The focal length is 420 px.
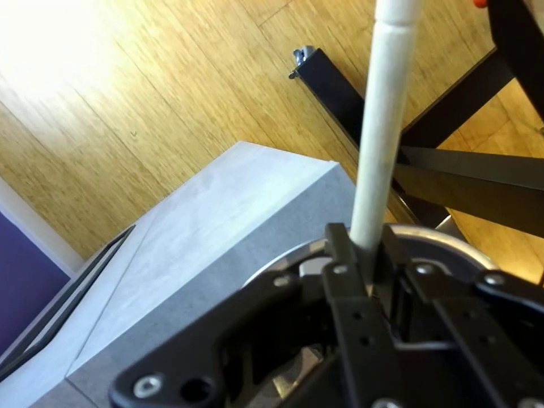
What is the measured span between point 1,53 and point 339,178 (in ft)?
3.125

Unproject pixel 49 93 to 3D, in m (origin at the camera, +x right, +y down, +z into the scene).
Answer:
(-0.493, -0.246, 0.938)

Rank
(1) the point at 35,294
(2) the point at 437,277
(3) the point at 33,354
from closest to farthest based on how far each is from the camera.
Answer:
(2) the point at 437,277
(3) the point at 33,354
(1) the point at 35,294

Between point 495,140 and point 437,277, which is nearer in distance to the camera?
point 437,277

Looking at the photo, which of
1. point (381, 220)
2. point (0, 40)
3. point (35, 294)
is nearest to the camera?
point (381, 220)

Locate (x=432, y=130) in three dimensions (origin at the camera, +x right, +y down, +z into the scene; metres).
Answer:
(0.378, -0.173, 0.970)

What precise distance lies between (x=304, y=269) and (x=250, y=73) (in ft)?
2.931

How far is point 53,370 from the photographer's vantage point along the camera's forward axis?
29.0cm

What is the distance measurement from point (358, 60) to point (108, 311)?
0.903m

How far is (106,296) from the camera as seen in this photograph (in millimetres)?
394

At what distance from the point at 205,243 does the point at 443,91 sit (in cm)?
97.5

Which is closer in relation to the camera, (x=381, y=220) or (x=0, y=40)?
(x=381, y=220)

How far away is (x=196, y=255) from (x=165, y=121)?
0.747 m

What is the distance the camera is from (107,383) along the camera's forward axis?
266 mm

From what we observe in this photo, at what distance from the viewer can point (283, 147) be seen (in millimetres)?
1044

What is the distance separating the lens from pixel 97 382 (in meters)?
0.265

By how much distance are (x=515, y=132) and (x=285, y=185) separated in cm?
110.2

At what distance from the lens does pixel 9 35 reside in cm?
91.4

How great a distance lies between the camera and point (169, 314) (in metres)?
0.262

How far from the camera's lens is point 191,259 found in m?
0.299

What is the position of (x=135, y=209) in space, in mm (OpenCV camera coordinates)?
(-322, 14, 989)

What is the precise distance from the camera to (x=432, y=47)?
1.064 metres

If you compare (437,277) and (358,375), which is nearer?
(358,375)
